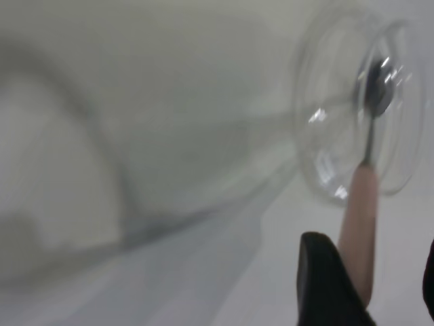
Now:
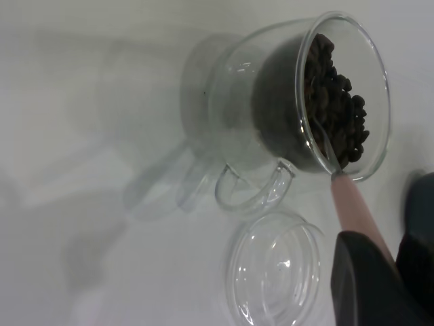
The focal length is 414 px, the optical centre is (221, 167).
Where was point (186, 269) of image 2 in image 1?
[257, 47]
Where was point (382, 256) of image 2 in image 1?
on the gripper
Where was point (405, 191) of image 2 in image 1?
out of view
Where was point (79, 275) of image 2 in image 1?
out of view
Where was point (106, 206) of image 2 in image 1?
out of view
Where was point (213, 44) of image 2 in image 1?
out of view
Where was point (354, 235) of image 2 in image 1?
on the gripper
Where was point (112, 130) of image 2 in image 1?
out of view
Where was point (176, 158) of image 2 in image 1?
out of view
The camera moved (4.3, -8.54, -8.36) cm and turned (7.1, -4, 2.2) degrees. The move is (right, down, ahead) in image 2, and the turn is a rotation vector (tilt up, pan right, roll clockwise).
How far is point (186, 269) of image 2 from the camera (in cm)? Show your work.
Match in image 1: (257, 47)
Lens distortion: small
Without the rotation = (257, 47) rotated by (-7.1, 4, -2.2) degrees = (281, 98)
Parallax in y = 98 − 269 = -171 px
Pixels from centre = 98 − 167 = -69 px
Depth = (focal length × move down − pixels from centre × move ahead) / parallax = (414 × (-8.54) − (-69) × (-8.36)) / (-171) = (-3535.56 − 576.84) / (-171) = -4112.4 / (-171) = 24.0 cm
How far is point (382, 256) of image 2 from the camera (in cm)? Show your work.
Match in image 1: it moves with the camera, so can't triangulate
Estimated depth ≈ 11.3 cm
